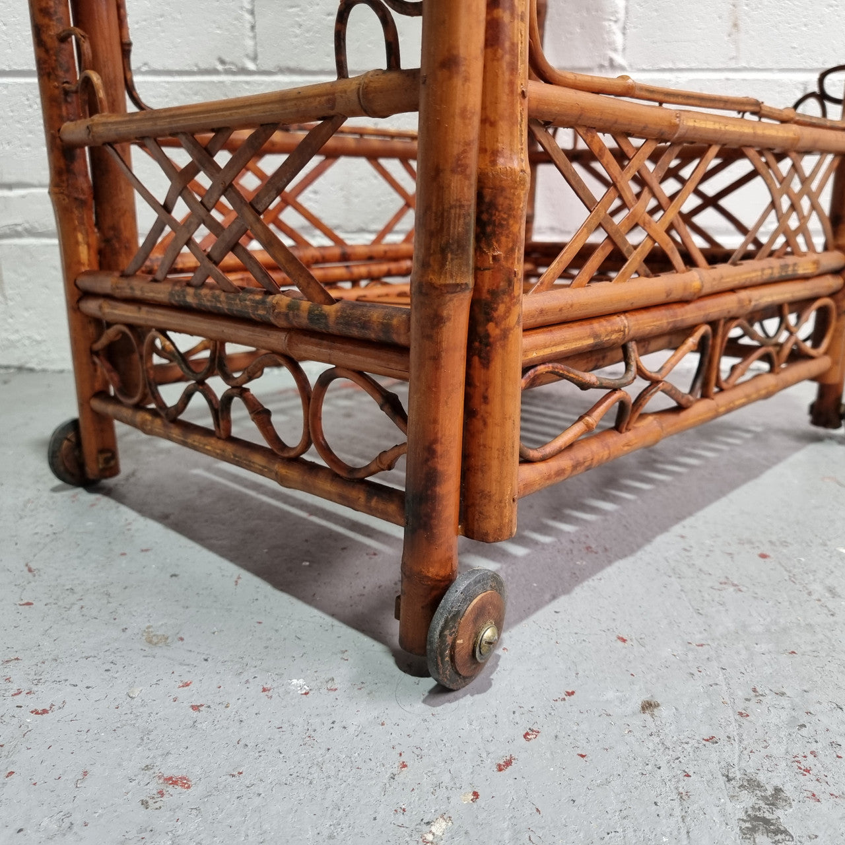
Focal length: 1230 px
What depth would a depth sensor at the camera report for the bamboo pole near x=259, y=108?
32.3 in
